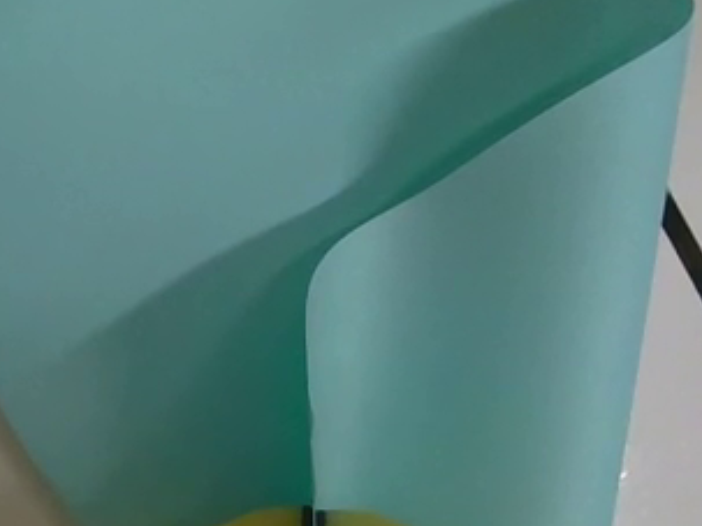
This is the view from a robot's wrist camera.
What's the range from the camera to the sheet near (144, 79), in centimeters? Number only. 10
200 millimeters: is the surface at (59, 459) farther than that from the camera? no
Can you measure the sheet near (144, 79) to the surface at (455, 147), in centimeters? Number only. 4
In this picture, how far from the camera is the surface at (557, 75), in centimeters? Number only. 12
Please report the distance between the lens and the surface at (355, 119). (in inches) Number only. 4
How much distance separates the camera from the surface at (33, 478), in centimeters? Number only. 9
